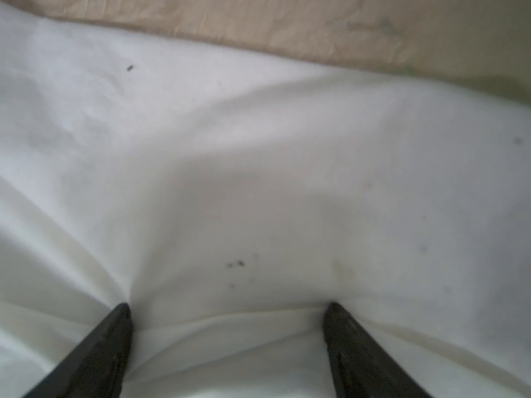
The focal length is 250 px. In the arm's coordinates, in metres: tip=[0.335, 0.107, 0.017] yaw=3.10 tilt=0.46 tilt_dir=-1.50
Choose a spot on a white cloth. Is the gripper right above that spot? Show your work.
White cloth: pixel (224, 158)
Spot straight below the gripper: (227, 322)
Gap right in the image ≈ -0.001 m
Gap up in the image ≈ 0.060 m
Image right, in the arm's axes = (cos(yaw), sin(yaw)) = (cos(3.10), sin(3.10)) = (-0.999, 0.042)
Image up, in the arm's axes = (-sin(yaw), cos(yaw)) = (-0.042, -0.999)
Move = gap right × image right + gap up × image up = -0.001 × (-0.999, 0.042) + 0.060 × (-0.042, -0.999) = (-0.002, -0.060) m
Goal = tip + move = (0.335, 0.107) + (-0.002, -0.060) = (0.333, 0.047) m
Length of the move = √((-0.002)² + (-0.060)²) = 0.060 m
Lined up (within 0.02 m)? 0.060 ≥ 0.02, so no
